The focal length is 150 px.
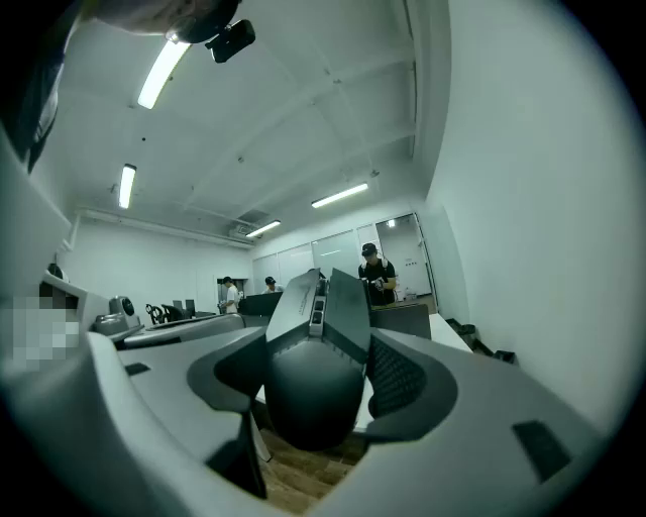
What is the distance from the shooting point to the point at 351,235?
3374 mm

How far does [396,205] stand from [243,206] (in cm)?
370.8

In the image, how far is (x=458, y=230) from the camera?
1.601 m

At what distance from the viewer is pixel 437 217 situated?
219.2cm

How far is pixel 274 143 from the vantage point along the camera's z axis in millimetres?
2190

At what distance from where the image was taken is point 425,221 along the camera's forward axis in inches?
105.82

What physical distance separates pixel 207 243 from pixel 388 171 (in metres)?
5.273

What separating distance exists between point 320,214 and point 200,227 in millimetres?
3516

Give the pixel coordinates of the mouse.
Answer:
(308,378)

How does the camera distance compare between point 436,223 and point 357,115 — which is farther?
point 436,223

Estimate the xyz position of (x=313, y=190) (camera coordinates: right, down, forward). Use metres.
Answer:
(-0.240, -1.685, 3.735)

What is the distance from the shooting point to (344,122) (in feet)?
6.474

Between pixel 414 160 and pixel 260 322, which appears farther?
pixel 414 160

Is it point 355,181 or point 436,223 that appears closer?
point 436,223

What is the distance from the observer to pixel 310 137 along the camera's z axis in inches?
86.92

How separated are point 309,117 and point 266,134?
724 mm

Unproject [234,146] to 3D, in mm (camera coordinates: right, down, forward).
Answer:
(-1324, -1637, 1812)

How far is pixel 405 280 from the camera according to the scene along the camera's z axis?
3.019 metres
